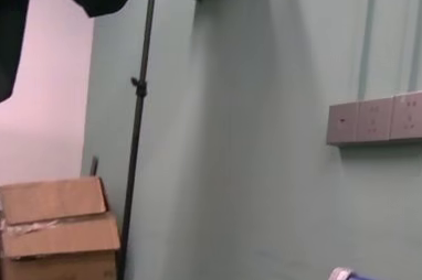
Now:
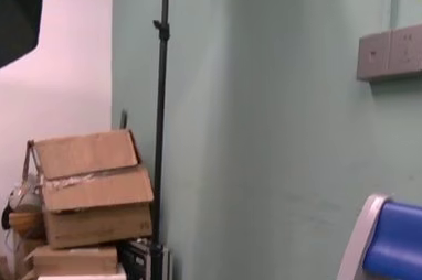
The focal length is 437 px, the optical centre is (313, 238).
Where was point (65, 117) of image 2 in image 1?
[34, 161]
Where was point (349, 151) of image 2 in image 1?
[318, 211]
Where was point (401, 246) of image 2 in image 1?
out of view
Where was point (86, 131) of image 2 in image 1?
[54, 176]
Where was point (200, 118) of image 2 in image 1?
[172, 170]
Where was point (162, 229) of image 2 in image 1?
[127, 279]
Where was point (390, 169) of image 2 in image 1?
[357, 230]
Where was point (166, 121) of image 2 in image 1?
[137, 171]
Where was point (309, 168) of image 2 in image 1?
[279, 225]
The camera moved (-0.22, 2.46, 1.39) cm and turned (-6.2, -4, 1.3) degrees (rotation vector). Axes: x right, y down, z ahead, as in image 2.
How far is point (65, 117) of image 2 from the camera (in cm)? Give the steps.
Match in image 1: (34, 161)
Lens distortion: small
With the camera's turn undone = (34, 161) rotated by (6.2, 4, -1.3) degrees = (67, 121)
Disparity in y = 121 - 117 = 4 px, too small to triangulate
Estimated depth ≈ 234.1 cm
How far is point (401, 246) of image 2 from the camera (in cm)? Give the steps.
Match in image 1: out of view, so can't triangulate
Estimated depth ≈ 38.8 cm
